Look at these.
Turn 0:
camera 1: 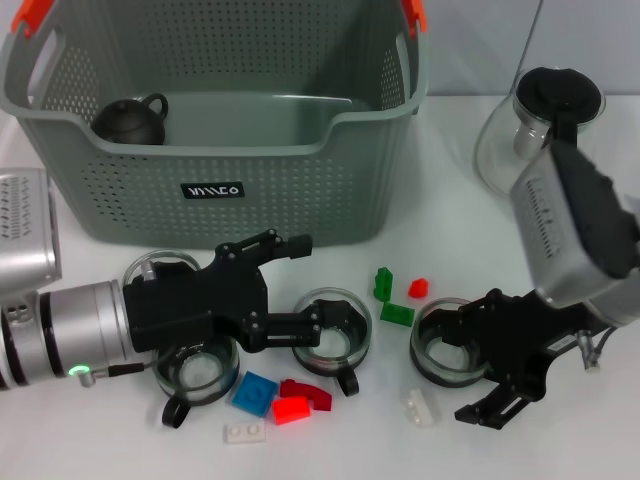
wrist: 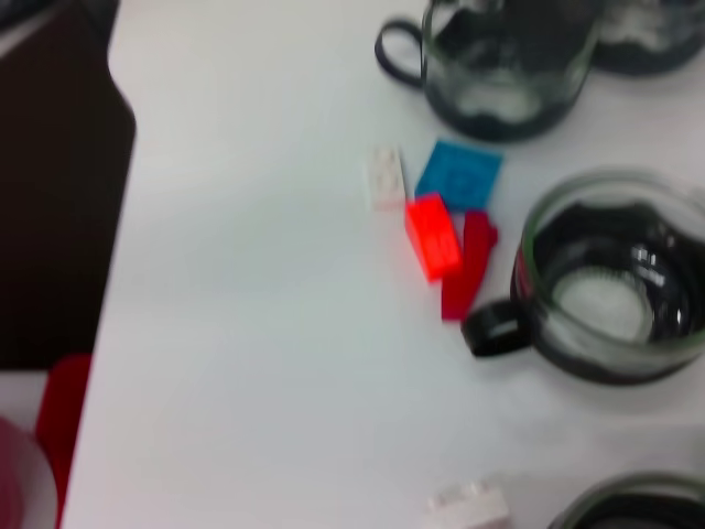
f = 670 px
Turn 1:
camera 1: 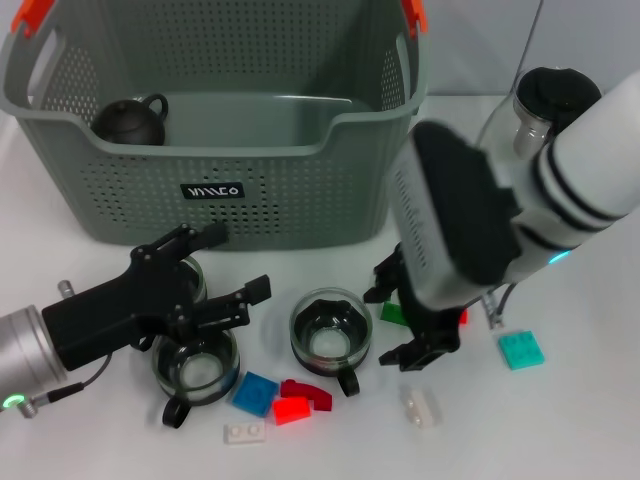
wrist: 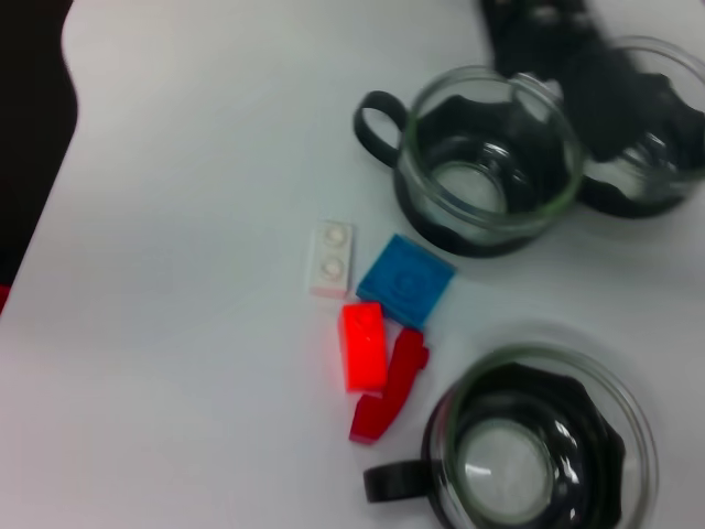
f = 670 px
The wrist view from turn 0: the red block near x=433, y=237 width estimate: 1.8 cm
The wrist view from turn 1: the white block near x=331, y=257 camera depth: 28.9 cm
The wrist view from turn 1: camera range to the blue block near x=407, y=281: 28.2 cm
